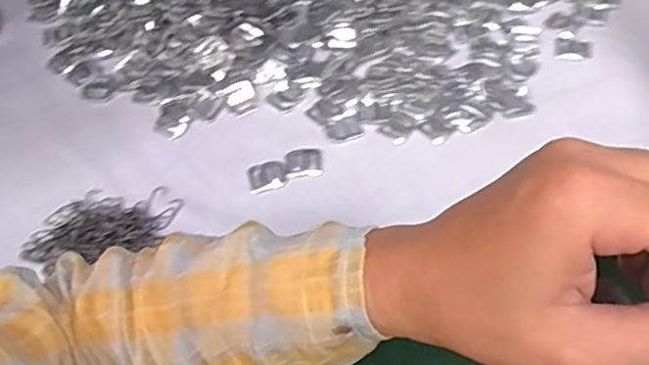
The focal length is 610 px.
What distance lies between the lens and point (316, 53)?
2.215 feet

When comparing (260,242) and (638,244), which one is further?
(260,242)

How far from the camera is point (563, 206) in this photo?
17.7cm

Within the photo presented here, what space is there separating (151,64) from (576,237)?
58.2 centimetres

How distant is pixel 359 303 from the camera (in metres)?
0.226

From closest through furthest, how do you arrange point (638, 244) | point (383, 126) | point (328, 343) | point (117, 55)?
1. point (638, 244)
2. point (328, 343)
3. point (383, 126)
4. point (117, 55)

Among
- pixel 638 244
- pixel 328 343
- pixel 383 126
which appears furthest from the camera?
pixel 383 126

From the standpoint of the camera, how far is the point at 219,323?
26.4cm

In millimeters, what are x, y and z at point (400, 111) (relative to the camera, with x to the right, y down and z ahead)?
(79, -73, 627)

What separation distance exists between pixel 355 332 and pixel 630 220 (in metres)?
0.109

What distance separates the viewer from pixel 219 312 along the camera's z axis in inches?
10.53

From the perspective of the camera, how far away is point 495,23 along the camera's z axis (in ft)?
2.225

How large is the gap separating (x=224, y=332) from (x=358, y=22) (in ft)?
1.578

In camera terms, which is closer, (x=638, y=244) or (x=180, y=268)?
(x=638, y=244)

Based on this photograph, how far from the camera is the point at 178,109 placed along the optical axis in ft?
2.096

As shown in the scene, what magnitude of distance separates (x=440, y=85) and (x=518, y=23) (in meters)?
0.126

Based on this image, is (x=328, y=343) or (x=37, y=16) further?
(x=37, y=16)

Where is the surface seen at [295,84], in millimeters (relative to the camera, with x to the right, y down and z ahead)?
(-30, -103, 650)

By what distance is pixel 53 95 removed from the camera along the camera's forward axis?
66.7 cm

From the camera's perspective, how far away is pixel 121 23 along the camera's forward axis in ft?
2.272

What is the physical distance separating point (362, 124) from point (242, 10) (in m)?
0.197

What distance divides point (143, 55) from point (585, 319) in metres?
0.596

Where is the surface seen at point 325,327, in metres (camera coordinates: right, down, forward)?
(0.001, 0.056, 0.237)
